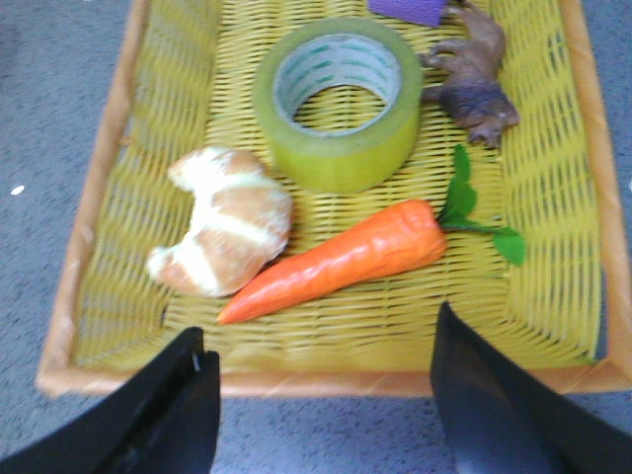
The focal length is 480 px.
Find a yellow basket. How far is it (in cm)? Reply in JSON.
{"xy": [360, 340], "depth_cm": 28.9}
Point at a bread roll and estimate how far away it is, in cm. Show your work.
Location: (242, 209)
Edge pixels: (207, 295), (240, 150)
Size in the image = sqrt((240 - 207)^2 + (295 - 150)^2) = 149 px
True size ≈ 9.2 cm
Distance = focal length * true size / size in the image = 480 * 9.2 / 149 = 29.6 cm
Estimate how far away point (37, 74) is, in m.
0.413
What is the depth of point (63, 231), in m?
0.352
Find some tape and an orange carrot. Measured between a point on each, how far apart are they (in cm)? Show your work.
Tape: pixel (332, 51), depth ≈ 34.1 cm
Orange carrot: pixel (400, 239), depth ≈ 27.9 cm
Offset across the image ≈ 13.4 cm
Depth offset = 34.1 - 27.9 = 6.2 cm
Distance = sqrt(offset across the image^2 + depth offset^2) = sqrt(13.4^2 + 6.2^2) = 14.8 cm
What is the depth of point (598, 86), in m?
0.283
